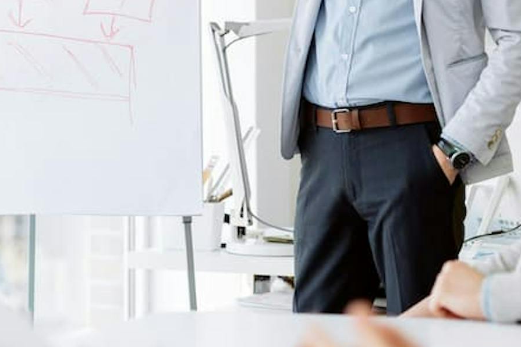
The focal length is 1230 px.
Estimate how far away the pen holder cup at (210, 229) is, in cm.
356.6
